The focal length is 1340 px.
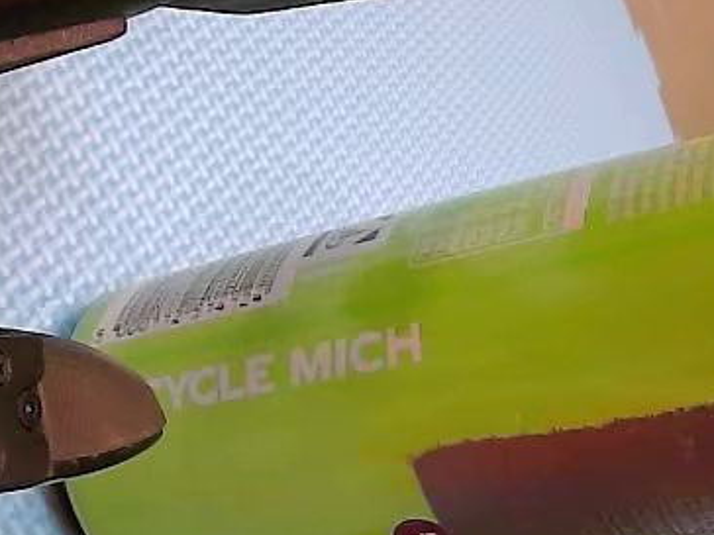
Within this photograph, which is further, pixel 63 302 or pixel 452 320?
pixel 63 302

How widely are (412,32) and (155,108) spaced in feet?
0.458

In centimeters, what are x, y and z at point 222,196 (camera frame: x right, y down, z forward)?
(-2.8, -1.5, 27.7)

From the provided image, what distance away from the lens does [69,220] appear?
232mm

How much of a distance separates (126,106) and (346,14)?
11.0 centimetres

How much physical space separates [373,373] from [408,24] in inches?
8.64

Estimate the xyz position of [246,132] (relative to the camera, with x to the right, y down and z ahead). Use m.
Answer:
(-0.024, -0.030, 0.290)

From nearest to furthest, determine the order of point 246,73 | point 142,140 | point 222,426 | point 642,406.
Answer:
point 642,406 → point 222,426 → point 142,140 → point 246,73

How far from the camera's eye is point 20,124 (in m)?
0.225

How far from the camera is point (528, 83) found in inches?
18.14

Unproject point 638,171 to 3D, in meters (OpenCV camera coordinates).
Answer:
(0.038, -0.013, 0.175)

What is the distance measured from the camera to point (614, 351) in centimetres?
16.4

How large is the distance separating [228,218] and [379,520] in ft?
0.348

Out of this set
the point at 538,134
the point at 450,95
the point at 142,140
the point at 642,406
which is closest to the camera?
the point at 642,406

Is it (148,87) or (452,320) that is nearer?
(452,320)

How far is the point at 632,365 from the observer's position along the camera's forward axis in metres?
0.163

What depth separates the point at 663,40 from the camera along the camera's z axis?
259.7 centimetres

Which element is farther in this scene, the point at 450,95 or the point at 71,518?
the point at 450,95

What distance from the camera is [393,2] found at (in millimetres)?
377

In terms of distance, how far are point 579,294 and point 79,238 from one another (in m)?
0.103

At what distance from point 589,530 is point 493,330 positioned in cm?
3.1

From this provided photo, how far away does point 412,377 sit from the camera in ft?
0.584

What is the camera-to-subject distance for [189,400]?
0.644 feet
